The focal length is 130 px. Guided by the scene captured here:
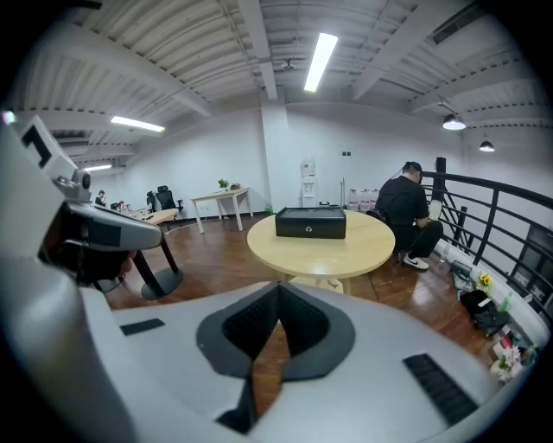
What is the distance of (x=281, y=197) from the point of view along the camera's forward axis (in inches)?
116.99

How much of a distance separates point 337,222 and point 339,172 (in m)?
2.889

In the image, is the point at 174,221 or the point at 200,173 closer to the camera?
the point at 200,173

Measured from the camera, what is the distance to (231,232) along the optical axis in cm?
247.2

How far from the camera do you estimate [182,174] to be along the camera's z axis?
3.123 metres

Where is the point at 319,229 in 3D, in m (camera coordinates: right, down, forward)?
(0.138, 0.035, 0.418)

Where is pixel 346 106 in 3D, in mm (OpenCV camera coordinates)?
(1575, -2575, 2248)

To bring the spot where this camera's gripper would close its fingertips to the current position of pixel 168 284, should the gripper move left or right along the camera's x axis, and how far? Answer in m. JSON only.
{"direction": "left", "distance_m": 1.206}

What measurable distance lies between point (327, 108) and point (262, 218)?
116.90 inches

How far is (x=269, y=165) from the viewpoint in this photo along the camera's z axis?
108.19 inches

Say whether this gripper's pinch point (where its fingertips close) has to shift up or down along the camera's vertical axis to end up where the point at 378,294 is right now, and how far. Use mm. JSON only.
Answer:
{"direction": "down", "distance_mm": 564}

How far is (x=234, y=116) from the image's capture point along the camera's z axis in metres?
2.548

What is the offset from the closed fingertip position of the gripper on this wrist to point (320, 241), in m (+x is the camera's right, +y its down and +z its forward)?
(0.146, 0.020, 0.296)

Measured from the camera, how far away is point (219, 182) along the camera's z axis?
264.4cm

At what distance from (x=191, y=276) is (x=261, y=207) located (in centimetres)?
226.4

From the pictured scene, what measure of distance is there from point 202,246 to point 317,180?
271.0 centimetres

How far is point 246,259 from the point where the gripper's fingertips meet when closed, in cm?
160.1

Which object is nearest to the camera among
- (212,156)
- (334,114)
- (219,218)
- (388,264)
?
(388,264)

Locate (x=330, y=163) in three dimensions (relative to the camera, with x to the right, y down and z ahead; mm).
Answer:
(1209, -1274, 2731)

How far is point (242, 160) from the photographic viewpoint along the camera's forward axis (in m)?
2.909

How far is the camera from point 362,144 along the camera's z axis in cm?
249.2

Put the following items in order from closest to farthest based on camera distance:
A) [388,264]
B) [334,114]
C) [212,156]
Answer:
[388,264] → [334,114] → [212,156]

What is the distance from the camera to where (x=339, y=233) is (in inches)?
15.68

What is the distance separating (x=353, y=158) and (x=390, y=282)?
2.729 meters

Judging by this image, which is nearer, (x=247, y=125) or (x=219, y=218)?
(x=247, y=125)

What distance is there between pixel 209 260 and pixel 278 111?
3.090 m

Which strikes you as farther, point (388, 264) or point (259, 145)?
point (259, 145)
